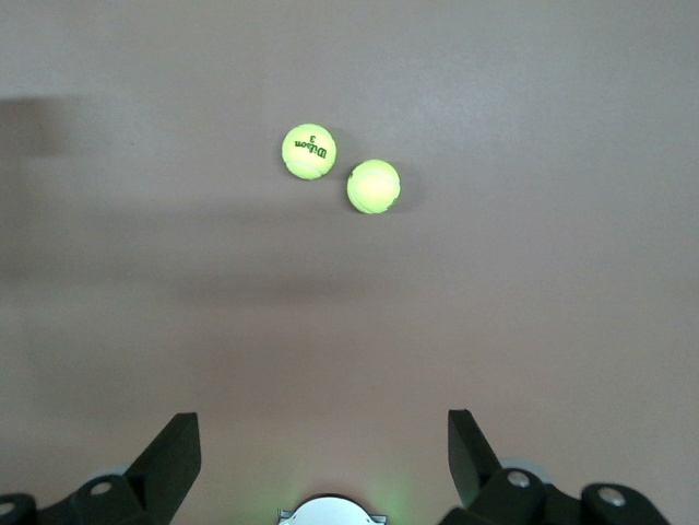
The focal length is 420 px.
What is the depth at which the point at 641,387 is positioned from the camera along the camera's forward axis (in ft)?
2.077

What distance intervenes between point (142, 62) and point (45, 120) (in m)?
0.163

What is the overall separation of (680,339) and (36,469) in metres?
1.069

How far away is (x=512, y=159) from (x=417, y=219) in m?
0.147

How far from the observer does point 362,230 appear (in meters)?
0.593

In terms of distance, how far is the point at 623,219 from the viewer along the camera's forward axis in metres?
0.569

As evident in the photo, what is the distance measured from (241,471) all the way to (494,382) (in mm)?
445

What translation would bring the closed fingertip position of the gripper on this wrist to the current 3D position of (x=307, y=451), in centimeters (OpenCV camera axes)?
(-6.3, 24.9, 53.2)

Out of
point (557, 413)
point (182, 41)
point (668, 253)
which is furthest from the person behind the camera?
point (557, 413)

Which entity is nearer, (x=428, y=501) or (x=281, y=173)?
(x=281, y=173)

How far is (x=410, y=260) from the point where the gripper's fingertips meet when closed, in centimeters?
45.2

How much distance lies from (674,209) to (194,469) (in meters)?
0.658

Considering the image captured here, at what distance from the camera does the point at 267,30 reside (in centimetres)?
53.2

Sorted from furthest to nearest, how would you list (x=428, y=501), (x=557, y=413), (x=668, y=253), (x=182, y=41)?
(x=428, y=501) → (x=557, y=413) → (x=668, y=253) → (x=182, y=41)

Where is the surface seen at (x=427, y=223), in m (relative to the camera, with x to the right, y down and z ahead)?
(0.104, -0.056, 0.586)

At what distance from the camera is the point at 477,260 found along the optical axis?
0.596 m

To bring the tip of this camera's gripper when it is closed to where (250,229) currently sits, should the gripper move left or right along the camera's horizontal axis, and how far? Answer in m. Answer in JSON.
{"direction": "left", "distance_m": 0.134}

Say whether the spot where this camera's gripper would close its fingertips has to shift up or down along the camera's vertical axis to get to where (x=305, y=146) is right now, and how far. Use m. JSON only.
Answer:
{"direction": "up", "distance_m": 0.202}

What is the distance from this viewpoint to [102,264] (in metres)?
0.627

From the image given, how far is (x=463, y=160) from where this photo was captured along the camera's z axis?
561 millimetres

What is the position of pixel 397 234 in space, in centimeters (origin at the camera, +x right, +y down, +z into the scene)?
(6.2, -4.1, 59.2)

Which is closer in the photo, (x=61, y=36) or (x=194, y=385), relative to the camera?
(x=61, y=36)

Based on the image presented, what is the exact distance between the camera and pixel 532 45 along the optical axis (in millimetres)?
520

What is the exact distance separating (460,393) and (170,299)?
465 millimetres

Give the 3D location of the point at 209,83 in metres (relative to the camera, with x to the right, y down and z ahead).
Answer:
(-0.188, -0.237, 0.552)

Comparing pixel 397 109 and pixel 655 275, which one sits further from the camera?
pixel 655 275

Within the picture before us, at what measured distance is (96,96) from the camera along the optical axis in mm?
564
